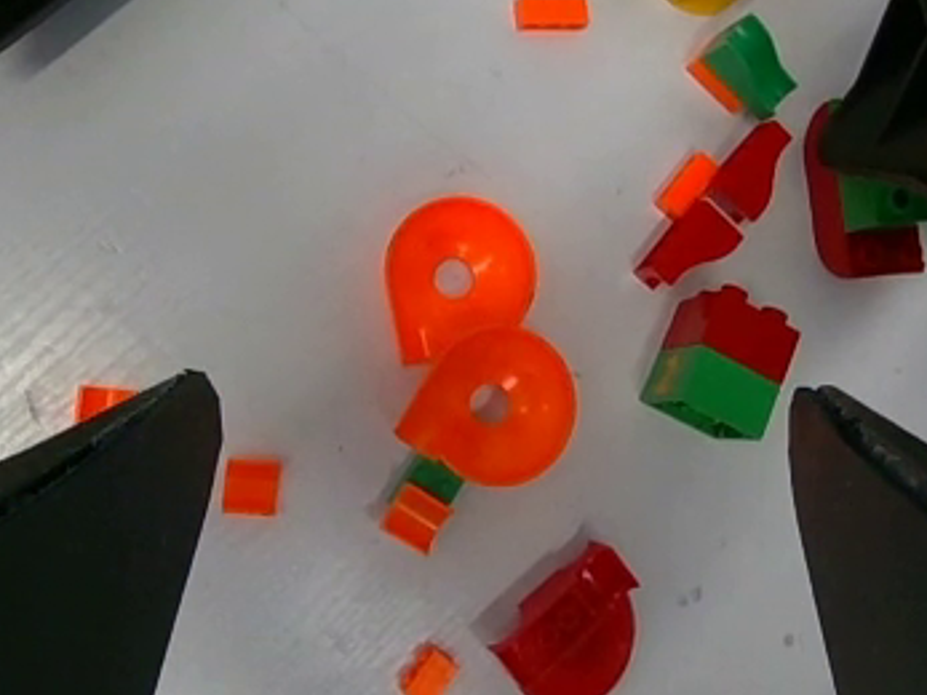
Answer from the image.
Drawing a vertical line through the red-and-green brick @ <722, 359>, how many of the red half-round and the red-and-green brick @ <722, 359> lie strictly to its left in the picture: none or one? one
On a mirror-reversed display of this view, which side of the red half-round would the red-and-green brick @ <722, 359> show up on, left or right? left
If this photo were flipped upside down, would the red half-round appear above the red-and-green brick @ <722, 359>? yes
